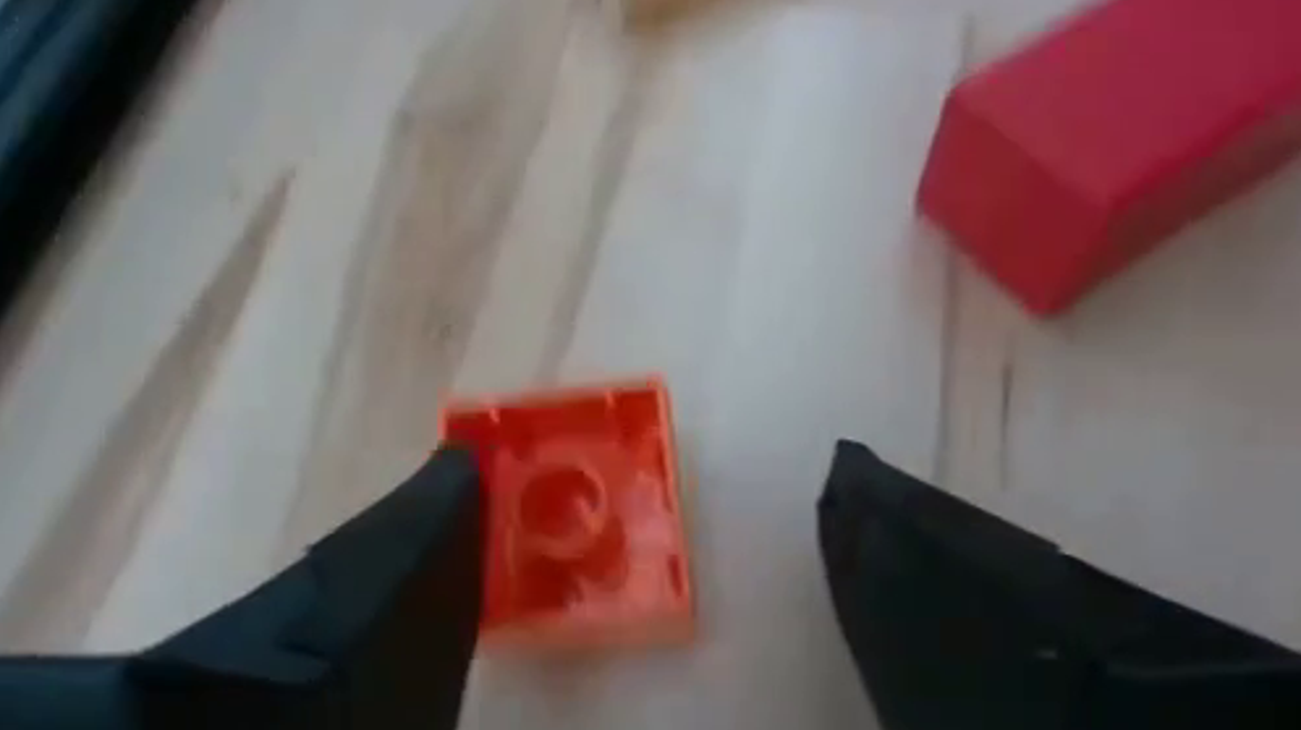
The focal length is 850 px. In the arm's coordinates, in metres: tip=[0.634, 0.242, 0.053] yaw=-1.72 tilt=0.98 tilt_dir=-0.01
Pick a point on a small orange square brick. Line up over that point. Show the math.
Small orange square brick: at (569, 514)
Spot straight below the gripper: (652, 501)
Gap right in the image ≈ -0.011 m
Gap up in the image ≈ -0.002 m
Image right, in the arm's axes = (cos(yaw), sin(yaw)) = (cos(-1.72), sin(-1.72)) = (-0.149, -0.989)
Image up, in the arm's axes = (-sin(yaw), cos(yaw)) = (0.989, -0.149)
Move = gap right × image right + gap up × image up = -0.011 × (-0.149, -0.989) + (-0.002) × (0.989, -0.149) = (0.000, 0.011) m
Goal = tip + move = (0.634, 0.242) + (0.000, 0.011) = (0.634, 0.253) m
Distance to move = √(0.000² + 0.011²) = 0.011 m
Lined up before moving (within 0.02 m)? 0.011 < 0.02, so yes
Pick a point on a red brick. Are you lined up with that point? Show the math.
Red brick: at (1155, 100)
Spot straight below the gripper: (652, 501)
Gap right in the image ≈ 0.075 m
Gap up in the image ≈ 0.048 m
Image right, in the arm's axes = (cos(yaw), sin(yaw)) = (cos(-1.72), sin(-1.72)) = (-0.149, -0.989)
Image up, in the arm's axes = (-sin(yaw), cos(yaw)) = (0.989, -0.149)
Move = gap right × image right + gap up × image up = 0.075 × (-0.149, -0.989) + 0.048 × (0.989, -0.149) = (0.036, -0.081) m
Goal = tip + move = (0.634, 0.242) + (0.036, -0.081) = (0.670, 0.161) m
Distance to move = √(0.036² + (-0.081)²) = 0.089 m
Lined up (within 0.02 m)? 0.089 ≥ 0.02, so no
